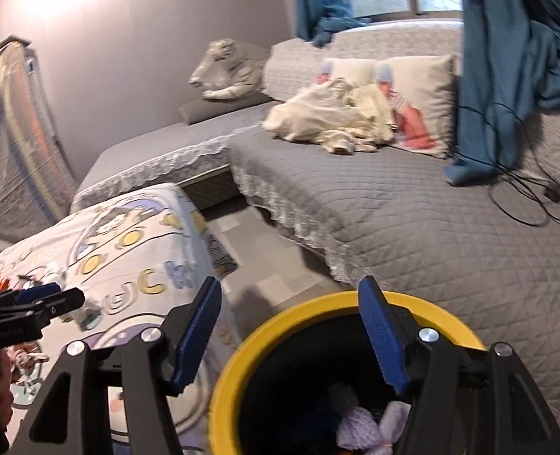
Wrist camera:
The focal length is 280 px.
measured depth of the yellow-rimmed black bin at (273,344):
0.274 m
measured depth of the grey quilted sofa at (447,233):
0.472 m
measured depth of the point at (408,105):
0.810 m
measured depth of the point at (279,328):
0.282 m
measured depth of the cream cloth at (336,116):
0.931 m
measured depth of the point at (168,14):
1.577 m
